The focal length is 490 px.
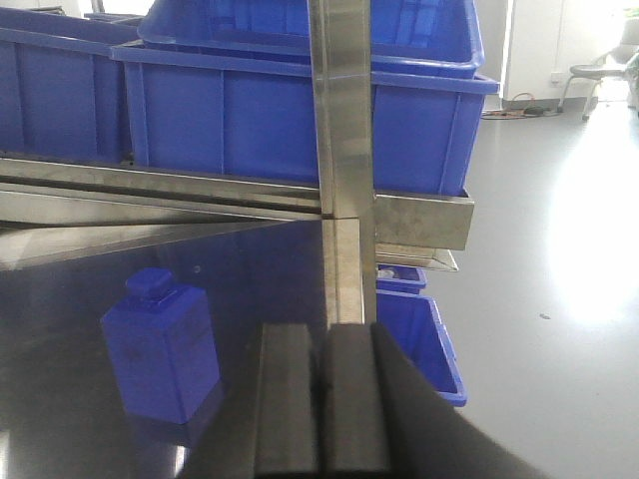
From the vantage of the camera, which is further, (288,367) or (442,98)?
(442,98)

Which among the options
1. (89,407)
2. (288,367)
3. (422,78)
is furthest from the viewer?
(422,78)

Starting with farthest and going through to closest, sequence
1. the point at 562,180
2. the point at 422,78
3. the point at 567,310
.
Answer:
1. the point at 562,180
2. the point at 567,310
3. the point at 422,78

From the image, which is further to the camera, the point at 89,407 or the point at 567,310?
the point at 567,310

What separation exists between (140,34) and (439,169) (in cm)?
40.0

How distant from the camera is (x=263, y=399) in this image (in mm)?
87

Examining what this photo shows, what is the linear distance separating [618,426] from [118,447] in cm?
122.9

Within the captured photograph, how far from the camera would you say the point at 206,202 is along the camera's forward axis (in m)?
0.637

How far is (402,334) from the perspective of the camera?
3.781ft

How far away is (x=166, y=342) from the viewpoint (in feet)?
0.908

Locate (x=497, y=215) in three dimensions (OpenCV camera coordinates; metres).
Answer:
(0.830, -0.037, 2.317)

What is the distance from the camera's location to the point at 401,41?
0.888 metres

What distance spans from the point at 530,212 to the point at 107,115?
207.7 cm

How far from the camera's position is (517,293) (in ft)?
5.566

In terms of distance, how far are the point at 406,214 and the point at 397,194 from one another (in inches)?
1.09

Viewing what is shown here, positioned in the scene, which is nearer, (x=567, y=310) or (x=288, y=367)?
(x=288, y=367)

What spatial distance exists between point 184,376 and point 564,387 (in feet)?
4.129

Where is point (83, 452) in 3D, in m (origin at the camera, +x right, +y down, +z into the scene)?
(-0.134, 0.131, 0.283)

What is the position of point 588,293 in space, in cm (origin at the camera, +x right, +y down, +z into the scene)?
(89.7, 23.8, 166.5)

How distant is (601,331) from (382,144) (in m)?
1.221

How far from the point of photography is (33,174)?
637mm

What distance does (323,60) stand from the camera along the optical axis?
1.707 ft

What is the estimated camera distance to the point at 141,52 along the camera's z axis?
1.938 feet
